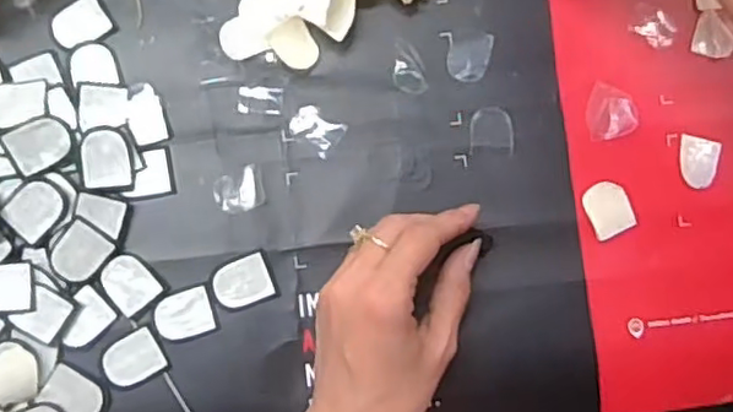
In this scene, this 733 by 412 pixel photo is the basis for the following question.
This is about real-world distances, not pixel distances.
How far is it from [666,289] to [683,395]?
0.059m

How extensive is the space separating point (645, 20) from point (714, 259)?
14.3 centimetres

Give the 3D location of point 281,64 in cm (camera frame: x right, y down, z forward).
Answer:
(-4.7, -7.9, 41.7)

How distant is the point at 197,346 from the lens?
39.8 centimetres

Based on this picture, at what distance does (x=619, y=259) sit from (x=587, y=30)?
0.133 meters

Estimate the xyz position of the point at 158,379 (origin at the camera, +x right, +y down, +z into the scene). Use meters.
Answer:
(-0.110, 0.092, 0.396)

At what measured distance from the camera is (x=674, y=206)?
417mm

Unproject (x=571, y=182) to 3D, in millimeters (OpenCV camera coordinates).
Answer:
(115, -13, 415)

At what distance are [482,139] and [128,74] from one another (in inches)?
7.84

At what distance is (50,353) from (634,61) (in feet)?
1.180

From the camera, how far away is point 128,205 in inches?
15.99

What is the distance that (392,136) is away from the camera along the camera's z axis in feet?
1.367

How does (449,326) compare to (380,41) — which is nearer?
(449,326)

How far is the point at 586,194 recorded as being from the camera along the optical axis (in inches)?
16.23

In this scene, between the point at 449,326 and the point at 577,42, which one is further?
the point at 577,42

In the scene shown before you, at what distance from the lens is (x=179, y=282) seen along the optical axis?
403 mm

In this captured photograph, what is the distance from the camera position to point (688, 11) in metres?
0.429

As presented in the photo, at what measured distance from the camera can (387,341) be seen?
1.122ft

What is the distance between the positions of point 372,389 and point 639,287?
0.166m

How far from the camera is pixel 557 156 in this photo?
0.417 metres
